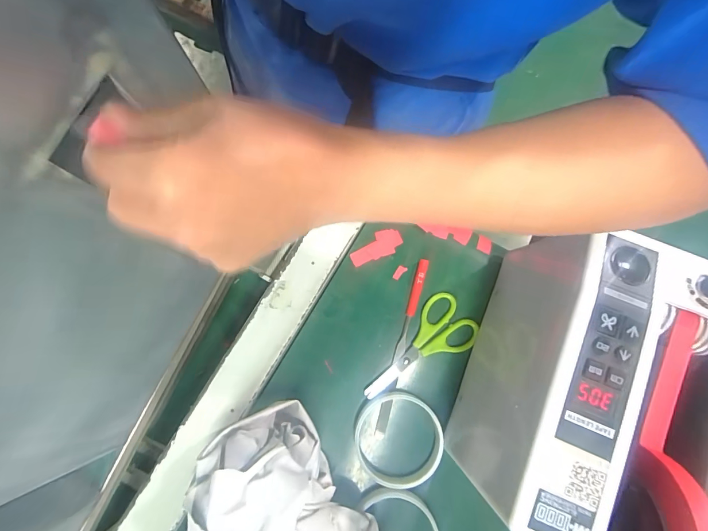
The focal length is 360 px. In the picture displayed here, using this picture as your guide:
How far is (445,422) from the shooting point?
1.143 feet

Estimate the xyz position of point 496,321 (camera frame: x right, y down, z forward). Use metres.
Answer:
(0.135, 0.053, 0.341)

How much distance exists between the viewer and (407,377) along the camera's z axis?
0.357m

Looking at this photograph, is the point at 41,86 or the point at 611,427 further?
the point at 611,427

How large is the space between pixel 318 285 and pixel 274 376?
10.3 centimetres

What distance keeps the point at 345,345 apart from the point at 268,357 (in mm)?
80

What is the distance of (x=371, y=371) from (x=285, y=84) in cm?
28.2

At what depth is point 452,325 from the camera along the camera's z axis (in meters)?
0.368

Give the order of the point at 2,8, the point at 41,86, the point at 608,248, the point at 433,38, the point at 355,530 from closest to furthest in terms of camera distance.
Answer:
the point at 2,8, the point at 41,86, the point at 433,38, the point at 608,248, the point at 355,530

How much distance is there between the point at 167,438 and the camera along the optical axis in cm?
41.0

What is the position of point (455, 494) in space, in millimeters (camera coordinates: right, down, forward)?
(103, 233, 366)

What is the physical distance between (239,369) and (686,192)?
1.167 feet

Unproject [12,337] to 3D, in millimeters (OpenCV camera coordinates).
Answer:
(-176, 37, 180)

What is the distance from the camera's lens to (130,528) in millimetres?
329

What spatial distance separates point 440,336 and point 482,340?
4.0cm

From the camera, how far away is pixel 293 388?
36.1cm

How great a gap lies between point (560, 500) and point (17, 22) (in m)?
0.346

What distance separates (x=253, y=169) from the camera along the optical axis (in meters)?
0.128

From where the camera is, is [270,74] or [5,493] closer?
[5,493]

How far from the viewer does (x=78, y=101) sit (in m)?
0.159

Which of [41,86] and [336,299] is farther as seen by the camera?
[336,299]

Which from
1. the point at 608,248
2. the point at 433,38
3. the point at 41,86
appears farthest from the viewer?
the point at 608,248

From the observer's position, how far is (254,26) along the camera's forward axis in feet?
0.964
